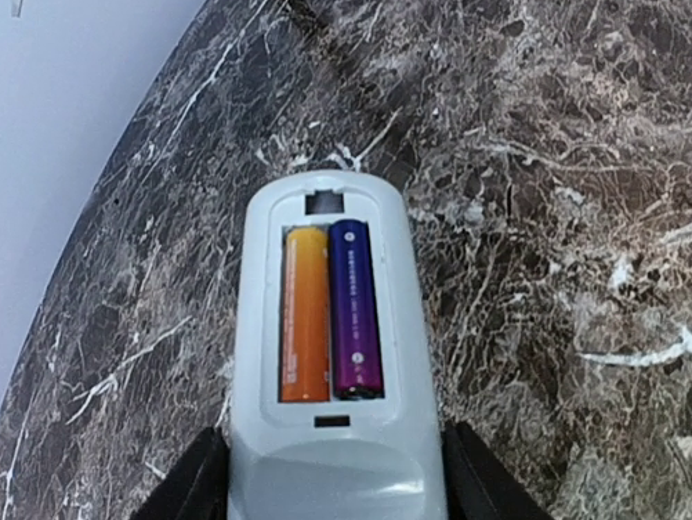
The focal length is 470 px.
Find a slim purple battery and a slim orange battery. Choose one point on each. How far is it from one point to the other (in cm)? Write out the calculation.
Slim purple battery: pixel (358, 381), depth ≈ 8.9 cm
Slim orange battery: pixel (305, 271), depth ≈ 10.7 cm
Gap in the image plane ≈ 2.2 cm
Depth gap = 10.7 − 8.9 = 1.8 cm
Distance = √(gap in the image plane² + depth gap²) = √(2.2² + 1.8²) = 2.8 cm
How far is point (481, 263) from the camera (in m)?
0.216
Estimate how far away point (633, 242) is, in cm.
17.7
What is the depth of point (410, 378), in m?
0.091
